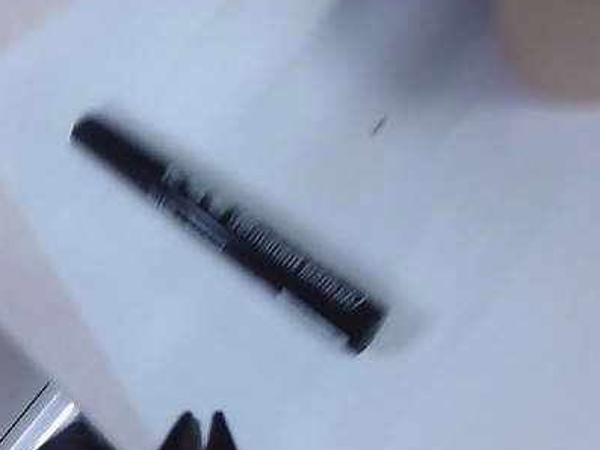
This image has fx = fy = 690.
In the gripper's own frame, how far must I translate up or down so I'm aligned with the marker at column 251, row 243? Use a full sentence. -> The up/down offset of the marker at column 251, row 243 from the tool axis, in the gripper's frame, is 2.6in down.
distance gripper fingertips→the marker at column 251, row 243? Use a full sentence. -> Distance from the claw tips to the marker at column 251, row 243 is estimated at 5.5in.
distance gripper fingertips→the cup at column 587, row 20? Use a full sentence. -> Distance from the claw tips to the cup at column 587, row 20 is estimated at 5.8in.
